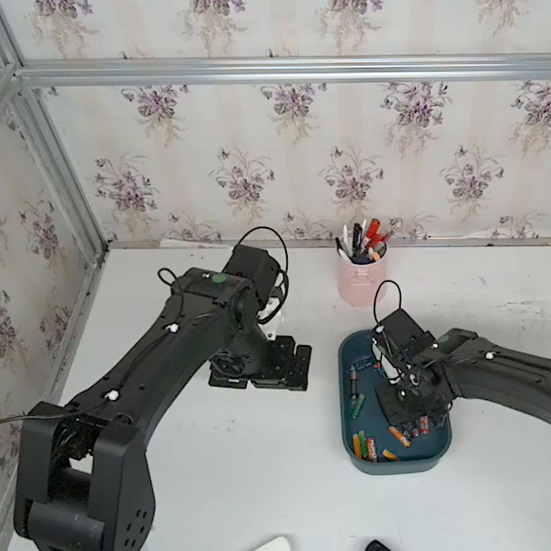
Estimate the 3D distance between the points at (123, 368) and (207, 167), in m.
0.689
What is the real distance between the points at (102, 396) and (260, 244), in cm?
78.2
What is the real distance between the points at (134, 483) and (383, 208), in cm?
83.6
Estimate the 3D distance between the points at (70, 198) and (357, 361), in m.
0.631
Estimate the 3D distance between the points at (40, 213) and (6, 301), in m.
0.188
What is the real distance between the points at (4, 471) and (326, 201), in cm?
72.8
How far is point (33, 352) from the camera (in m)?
1.031
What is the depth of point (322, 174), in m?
1.154
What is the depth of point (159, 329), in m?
0.574
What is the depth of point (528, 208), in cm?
122.7
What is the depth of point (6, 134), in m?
0.974
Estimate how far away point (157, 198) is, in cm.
118.2
